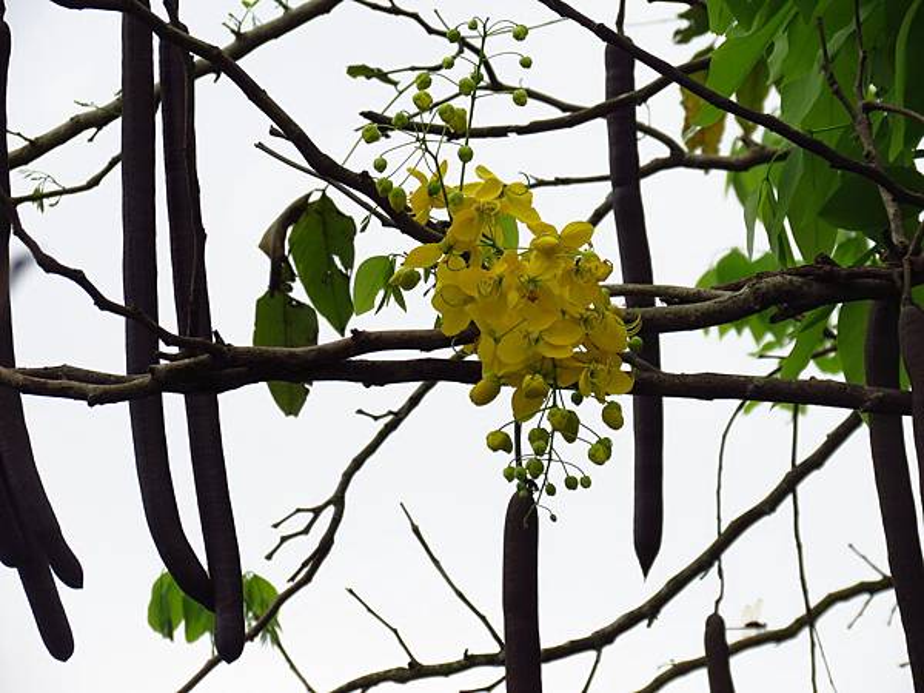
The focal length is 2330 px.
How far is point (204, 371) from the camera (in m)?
1.460
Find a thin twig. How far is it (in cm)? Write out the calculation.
Pixel: (448, 579)
Opposite edges: (401, 504), (502, 649)
Size in the image = √((502 - 401)² + (649 - 504)²) = 177 px
Physical size ≈ 15.5 cm
Depth = focal length × physical size / size in the image = 2330 × 15.5 / 177 = 204.0 cm
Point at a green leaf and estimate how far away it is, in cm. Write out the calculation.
Pixel: (322, 257)
Opposite edges: (318, 199), (338, 331)
Size in the image = √((338 - 318)² + (331 - 199)²) = 134 px
Physical size ≈ 11.8 cm
Depth = focal length × physical size / size in the image = 2330 × 11.8 / 134 = 205.2 cm
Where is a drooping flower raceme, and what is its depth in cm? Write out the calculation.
Pixel: (524, 296)
Opposite edges: (416, 173), (604, 401)
Size in the image = √((604 - 416)² + (401 - 173)²) = 296 px
Physical size ≈ 18.1 cm
Depth = focal length × physical size / size in the image = 2330 × 18.1 / 296 = 142.5 cm
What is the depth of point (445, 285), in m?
1.423
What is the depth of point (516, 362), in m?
1.415
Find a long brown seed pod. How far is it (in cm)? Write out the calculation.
Pixel: (638, 273)
Opposite edges: (615, 46), (647, 573)
Size in the image = √((647 - 615)² + (573 - 46)²) = 528 px
Physical size ≈ 39.6 cm
Depth = focal length × physical size / size in the image = 2330 × 39.6 / 528 = 174.8 cm
